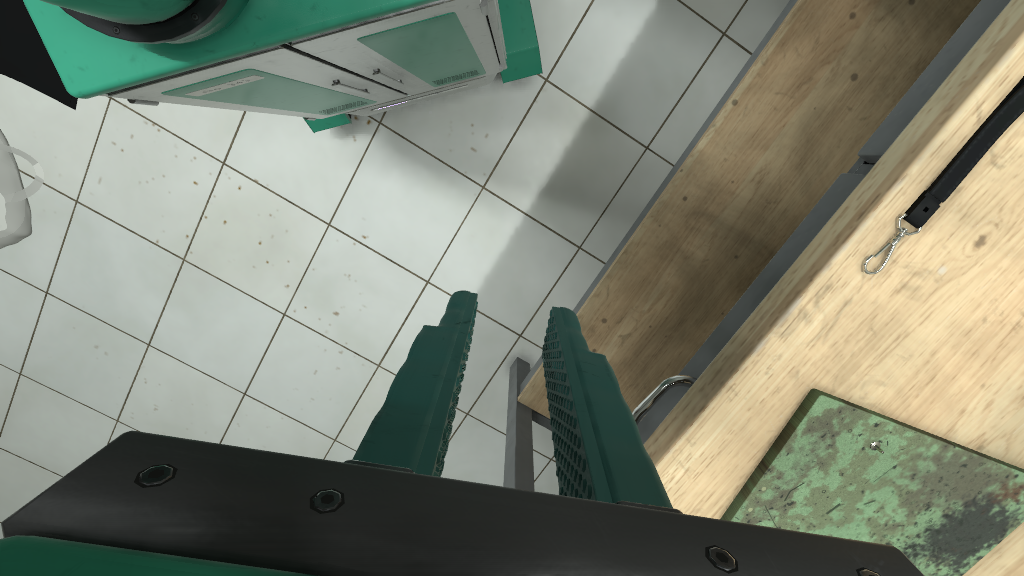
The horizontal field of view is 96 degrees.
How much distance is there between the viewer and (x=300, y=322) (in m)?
1.317

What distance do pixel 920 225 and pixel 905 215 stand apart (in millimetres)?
13

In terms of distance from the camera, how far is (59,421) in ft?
4.687

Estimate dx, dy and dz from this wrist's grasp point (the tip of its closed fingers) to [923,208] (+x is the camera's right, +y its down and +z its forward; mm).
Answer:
(288, -72, 116)

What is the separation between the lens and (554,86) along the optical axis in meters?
1.122

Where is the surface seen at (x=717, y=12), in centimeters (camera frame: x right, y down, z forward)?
(47.4, -63.6, 106.8)

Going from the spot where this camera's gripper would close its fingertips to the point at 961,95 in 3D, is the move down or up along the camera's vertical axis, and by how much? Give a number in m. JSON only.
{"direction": "up", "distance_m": 0.147}

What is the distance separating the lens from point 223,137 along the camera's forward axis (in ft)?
3.845

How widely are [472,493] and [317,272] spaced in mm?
1312

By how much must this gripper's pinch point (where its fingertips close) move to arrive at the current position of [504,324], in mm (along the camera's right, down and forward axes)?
(-21, 87, 1097)

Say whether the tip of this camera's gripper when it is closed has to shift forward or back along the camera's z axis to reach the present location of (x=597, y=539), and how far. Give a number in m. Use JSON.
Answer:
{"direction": "back", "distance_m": 0.139}

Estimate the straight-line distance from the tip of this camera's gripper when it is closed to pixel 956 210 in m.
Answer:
0.346

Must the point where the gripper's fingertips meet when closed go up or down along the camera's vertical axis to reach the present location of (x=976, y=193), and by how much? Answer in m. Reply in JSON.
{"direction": "up", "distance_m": 0.083}

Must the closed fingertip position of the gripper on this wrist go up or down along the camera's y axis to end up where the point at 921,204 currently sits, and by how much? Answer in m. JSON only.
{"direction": "up", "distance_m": 0.075}

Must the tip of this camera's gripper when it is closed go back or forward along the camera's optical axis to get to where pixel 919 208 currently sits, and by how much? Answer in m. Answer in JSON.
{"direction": "forward", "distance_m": 0.116}

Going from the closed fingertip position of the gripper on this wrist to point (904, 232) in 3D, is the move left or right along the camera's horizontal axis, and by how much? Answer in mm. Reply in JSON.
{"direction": "right", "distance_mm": 281}

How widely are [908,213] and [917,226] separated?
0.036 feet

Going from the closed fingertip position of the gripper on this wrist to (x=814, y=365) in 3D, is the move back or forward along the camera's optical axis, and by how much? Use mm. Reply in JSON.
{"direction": "forward", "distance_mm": 158}

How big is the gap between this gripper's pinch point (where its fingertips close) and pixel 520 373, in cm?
105.8

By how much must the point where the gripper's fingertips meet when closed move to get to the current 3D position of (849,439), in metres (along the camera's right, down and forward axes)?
(0.271, 0.105, 0.164)
